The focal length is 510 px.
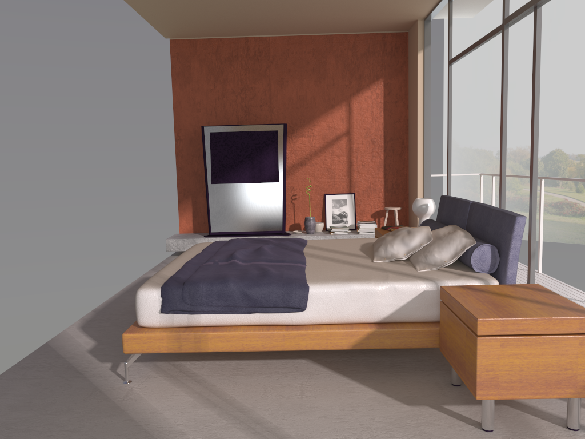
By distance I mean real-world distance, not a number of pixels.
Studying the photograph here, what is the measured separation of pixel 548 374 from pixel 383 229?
3.14 metres

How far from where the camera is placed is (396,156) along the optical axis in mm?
7558

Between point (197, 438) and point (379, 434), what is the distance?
86cm

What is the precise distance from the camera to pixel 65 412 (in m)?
2.70

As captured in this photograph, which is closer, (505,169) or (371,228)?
(505,169)

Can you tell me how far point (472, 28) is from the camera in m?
22.9

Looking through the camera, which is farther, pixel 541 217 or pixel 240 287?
pixel 541 217

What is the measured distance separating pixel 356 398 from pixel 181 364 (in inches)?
47.1

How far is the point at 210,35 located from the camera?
24.1 ft

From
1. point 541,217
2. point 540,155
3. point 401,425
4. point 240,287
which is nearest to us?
point 401,425

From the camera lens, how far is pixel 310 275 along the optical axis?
325 cm

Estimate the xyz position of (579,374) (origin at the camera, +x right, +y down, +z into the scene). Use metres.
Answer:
(1.31, 0.71, 2.32)

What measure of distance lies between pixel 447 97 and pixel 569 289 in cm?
2094

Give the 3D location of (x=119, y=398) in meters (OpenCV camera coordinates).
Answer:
(-0.97, 1.01, 2.85)

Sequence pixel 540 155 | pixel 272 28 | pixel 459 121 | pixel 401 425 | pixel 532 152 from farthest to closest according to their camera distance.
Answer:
pixel 459 121 → pixel 540 155 → pixel 272 28 → pixel 532 152 → pixel 401 425

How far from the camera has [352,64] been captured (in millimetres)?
7423

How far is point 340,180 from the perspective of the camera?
25.0 feet

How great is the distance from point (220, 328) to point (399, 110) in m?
5.36

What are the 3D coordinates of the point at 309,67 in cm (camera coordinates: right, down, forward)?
(25, -223, 744)

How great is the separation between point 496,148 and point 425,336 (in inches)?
858

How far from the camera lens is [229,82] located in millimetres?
7485

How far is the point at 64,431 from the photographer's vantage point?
2.50 metres

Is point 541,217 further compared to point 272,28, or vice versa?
point 272,28
